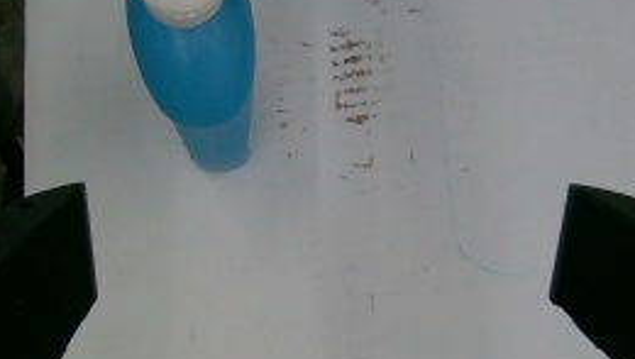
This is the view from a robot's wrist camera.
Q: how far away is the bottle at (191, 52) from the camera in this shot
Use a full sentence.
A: In camera coordinates, the bottle at (191, 52) has a depth of 212 millimetres.
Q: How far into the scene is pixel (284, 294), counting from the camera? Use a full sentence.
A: The depth of pixel (284, 294) is 367 millimetres.
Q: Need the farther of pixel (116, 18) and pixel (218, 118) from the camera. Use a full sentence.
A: In this photo, of pixel (116, 18) and pixel (218, 118), the more distant one is pixel (116, 18).
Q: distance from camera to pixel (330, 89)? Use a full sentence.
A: Relative to the camera, pixel (330, 89) sits at a depth of 391 millimetres.
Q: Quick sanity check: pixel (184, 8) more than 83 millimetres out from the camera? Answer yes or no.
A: yes
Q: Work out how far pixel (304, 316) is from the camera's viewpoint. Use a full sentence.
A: The picture puts pixel (304, 316) at a depth of 367 millimetres.
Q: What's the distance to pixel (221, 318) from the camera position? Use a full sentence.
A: Pixel (221, 318) appears at a camera distance of 360 millimetres.
